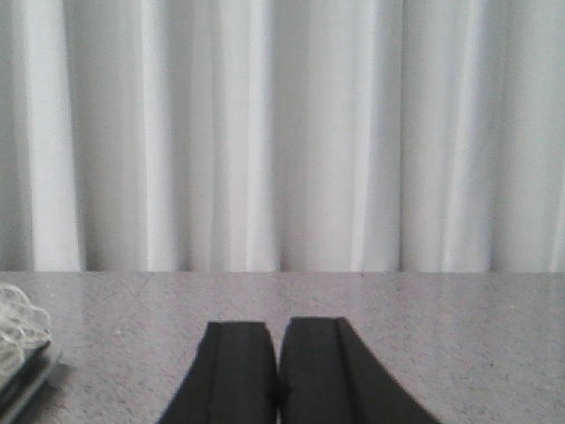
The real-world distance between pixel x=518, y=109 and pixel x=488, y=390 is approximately forty-three centimetres.
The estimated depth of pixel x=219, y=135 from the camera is seventy-two centimetres.
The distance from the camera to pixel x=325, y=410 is eight centimetres.
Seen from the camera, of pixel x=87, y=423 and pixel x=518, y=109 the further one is pixel x=518, y=109.
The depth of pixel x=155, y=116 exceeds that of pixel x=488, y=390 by twenty-six centimetres.
